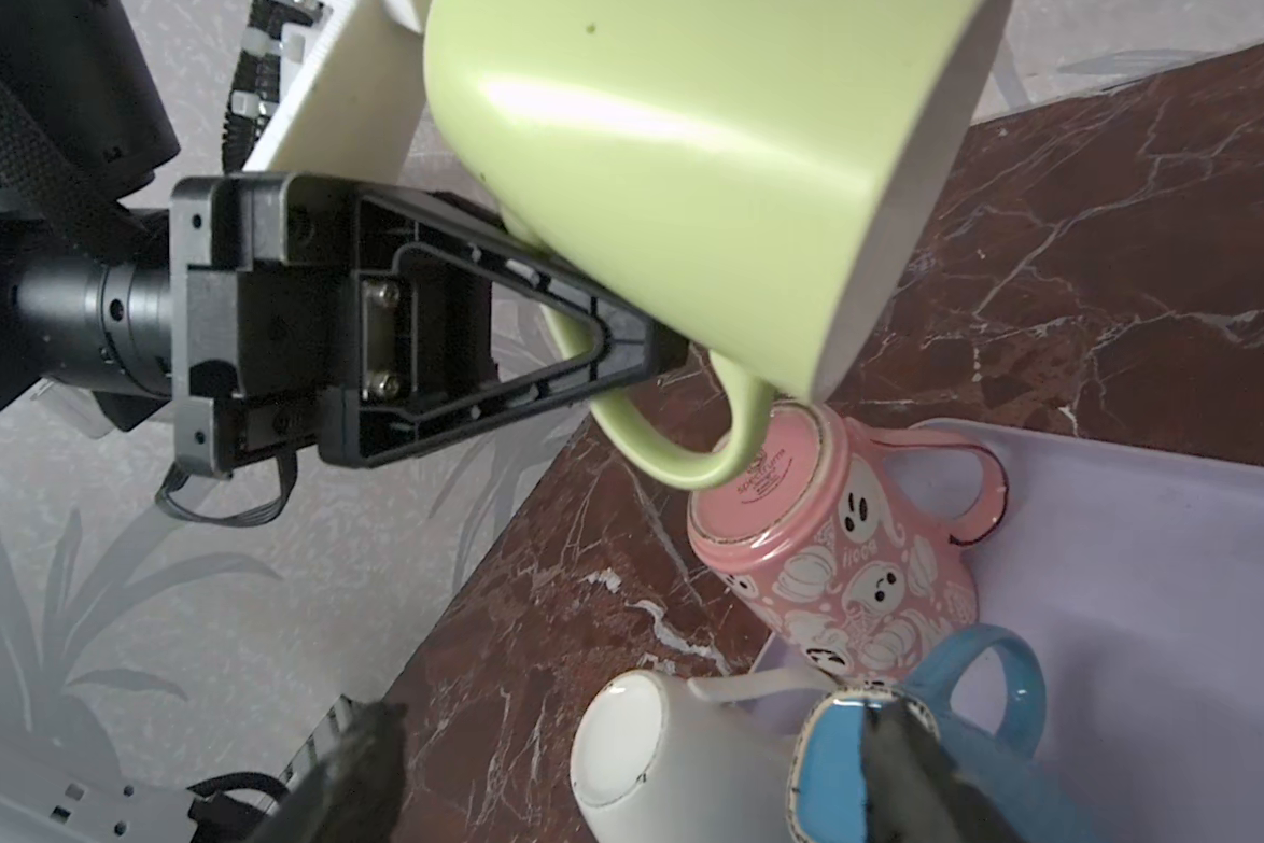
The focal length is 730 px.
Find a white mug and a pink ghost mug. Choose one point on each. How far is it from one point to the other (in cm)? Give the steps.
White mug: pixel (675, 764), depth ≈ 27.9 cm
Pink ghost mug: pixel (847, 567), depth ≈ 29.7 cm
Difference across the image ≈ 9.7 cm
Depth difference = 29.7 - 27.9 = 1.8 cm
Straight-line distance = √(difference across the image² + depth difference²) = √(9.7² + 1.8²) = 9.9 cm
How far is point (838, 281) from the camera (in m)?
0.113
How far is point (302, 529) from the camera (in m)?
0.747
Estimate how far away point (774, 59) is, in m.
0.114
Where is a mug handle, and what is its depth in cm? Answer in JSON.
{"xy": [941, 671], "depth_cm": 24.6}
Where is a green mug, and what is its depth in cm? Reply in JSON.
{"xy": [711, 69], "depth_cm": 11.8}
